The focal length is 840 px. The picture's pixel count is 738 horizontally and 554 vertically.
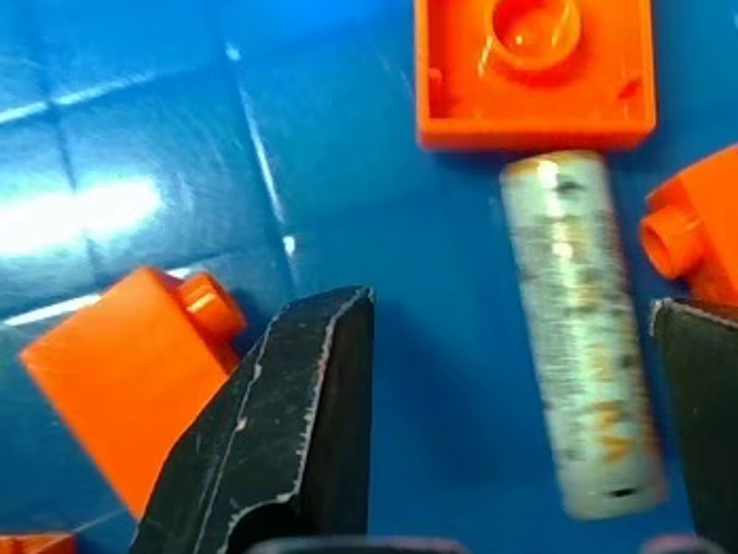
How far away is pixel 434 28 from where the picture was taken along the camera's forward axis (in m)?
0.12

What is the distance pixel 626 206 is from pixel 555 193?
0.02 metres

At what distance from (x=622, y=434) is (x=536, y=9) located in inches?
2.32

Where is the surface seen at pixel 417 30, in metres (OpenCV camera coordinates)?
(0.007, -0.033, 0.111)

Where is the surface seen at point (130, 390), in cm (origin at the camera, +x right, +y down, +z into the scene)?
(-2.8, 1.3, 10.1)

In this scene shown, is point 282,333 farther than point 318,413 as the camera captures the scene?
Yes

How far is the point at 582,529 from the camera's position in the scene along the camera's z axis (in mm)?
112

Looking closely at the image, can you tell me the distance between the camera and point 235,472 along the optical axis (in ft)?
0.23

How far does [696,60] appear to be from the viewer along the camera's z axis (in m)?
0.12

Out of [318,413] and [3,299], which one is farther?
[3,299]

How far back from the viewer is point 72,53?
12.6 cm

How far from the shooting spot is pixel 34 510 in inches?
4.62

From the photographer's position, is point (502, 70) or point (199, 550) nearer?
point (199, 550)

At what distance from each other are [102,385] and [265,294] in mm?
27

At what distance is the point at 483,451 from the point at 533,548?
0.01m

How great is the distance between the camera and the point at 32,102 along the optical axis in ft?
0.41

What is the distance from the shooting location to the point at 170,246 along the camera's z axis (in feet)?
0.40

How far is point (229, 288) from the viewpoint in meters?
0.12

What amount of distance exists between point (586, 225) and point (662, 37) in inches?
1.45

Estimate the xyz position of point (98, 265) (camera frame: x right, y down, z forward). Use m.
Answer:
(-0.038, -0.002, 0.122)

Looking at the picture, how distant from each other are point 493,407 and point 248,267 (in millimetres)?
40
